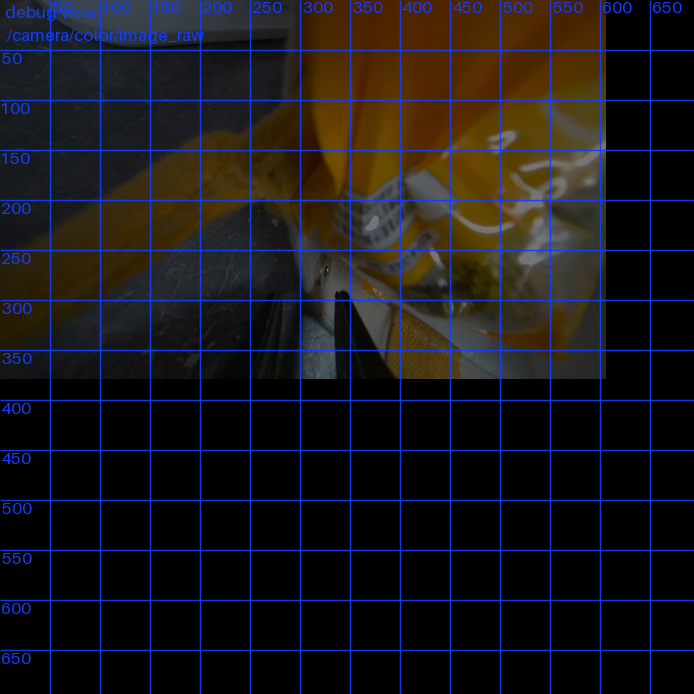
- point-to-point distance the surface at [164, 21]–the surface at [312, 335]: 199 mm
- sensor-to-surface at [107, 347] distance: 76 mm
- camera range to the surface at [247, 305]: 99 mm
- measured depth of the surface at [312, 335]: 106 mm
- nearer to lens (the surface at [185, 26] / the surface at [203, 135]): The surface at [203, 135]
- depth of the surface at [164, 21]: 139 mm
